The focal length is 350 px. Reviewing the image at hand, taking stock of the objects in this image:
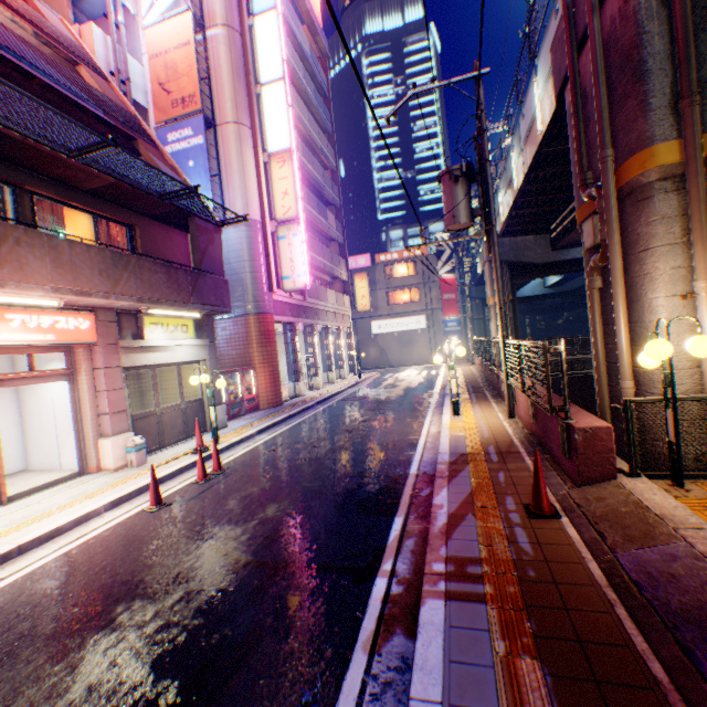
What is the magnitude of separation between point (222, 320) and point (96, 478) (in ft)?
32.1

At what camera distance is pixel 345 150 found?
69312 millimetres

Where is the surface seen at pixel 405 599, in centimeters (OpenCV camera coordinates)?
(55, 260, 373)

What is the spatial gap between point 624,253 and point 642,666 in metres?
6.14

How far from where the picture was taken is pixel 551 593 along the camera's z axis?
131 inches

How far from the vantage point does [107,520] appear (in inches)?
256

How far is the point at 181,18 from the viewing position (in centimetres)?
1591

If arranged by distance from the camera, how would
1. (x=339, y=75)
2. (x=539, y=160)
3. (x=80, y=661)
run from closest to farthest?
1. (x=80, y=661)
2. (x=539, y=160)
3. (x=339, y=75)

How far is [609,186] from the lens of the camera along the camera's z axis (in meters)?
6.05

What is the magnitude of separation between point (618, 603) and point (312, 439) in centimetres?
867

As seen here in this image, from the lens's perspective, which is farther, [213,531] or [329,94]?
[329,94]

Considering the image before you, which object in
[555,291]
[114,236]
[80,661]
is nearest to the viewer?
[80,661]

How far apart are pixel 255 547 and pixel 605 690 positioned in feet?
13.6

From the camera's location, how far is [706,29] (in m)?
5.18

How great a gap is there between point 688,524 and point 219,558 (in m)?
5.66

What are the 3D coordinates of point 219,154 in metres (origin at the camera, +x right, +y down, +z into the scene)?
(-6.35, -9.43, 16.72)

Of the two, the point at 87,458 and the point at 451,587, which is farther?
the point at 87,458

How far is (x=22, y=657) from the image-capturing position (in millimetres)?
3502

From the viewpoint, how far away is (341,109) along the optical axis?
69125mm

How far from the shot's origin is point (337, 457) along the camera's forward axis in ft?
29.0

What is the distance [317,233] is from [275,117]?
36.3ft

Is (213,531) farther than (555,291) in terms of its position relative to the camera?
No

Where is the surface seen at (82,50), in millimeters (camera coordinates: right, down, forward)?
(-10327, -11547, 13461)
